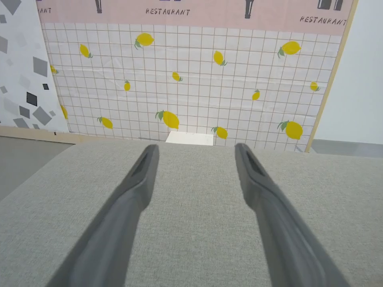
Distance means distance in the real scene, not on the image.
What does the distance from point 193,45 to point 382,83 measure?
0.968 meters

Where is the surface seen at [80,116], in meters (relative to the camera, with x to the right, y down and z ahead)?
(-0.577, -0.139, 0.997)

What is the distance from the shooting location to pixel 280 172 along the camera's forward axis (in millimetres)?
362

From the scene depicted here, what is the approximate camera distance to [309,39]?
0.725 metres

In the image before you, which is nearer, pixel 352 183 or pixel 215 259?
pixel 215 259

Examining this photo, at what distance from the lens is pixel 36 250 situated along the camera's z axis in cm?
22.6

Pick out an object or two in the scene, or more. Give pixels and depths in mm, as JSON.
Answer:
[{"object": "pink banner", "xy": [190, 10], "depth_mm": 716}, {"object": "grey desk", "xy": [195, 223], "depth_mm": 259}, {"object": "white block", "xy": [189, 137], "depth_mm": 935}, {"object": "gridded wall panel", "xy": [195, 80], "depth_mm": 844}]

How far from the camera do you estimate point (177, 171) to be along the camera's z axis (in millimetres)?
356

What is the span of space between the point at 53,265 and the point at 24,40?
41.06 inches

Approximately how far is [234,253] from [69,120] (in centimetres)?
108.1

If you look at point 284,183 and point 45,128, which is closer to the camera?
point 284,183

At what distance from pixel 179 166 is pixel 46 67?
3.009 ft

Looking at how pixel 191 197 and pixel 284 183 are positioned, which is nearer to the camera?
pixel 191 197

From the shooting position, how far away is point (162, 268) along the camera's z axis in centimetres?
21.1

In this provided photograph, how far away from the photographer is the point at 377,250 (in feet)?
0.754

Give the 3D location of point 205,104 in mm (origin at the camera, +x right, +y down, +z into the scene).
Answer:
(60, -183, 894)

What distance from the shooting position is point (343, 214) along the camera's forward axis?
275 millimetres

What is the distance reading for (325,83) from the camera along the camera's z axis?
0.793m
